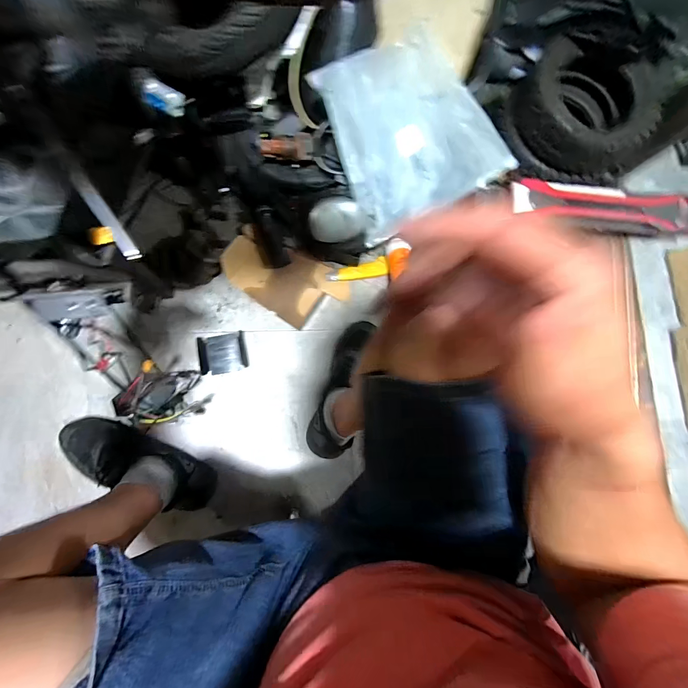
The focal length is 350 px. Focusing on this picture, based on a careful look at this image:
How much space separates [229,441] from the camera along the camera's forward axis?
719 mm

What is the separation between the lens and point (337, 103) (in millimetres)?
622

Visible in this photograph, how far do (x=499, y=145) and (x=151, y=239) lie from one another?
28.34 inches

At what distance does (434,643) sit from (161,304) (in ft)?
2.279

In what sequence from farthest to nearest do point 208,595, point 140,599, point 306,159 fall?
point 306,159, point 208,595, point 140,599

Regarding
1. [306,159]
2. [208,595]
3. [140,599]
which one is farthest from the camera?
[306,159]

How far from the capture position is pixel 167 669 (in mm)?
292

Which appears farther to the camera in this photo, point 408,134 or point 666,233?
point 666,233

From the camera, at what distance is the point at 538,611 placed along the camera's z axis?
34.2 cm

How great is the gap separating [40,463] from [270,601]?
571 mm

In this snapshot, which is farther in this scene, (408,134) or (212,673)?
(408,134)

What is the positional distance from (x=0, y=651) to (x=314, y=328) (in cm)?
59.5

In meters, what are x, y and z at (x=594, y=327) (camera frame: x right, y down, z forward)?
(0.108, -0.007, 0.152)

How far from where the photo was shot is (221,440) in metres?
0.716

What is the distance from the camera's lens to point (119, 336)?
2.290 feet

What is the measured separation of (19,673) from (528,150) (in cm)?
100.0

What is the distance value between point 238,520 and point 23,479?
400mm

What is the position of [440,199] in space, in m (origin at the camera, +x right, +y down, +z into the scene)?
(0.196, -0.295, 0.719)

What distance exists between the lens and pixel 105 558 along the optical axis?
0.305 metres

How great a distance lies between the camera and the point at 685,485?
29.73 inches

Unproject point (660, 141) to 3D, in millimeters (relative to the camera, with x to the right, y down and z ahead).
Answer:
(671, -429, 746)

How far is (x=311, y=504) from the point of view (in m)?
0.707

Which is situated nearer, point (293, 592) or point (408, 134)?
point (293, 592)
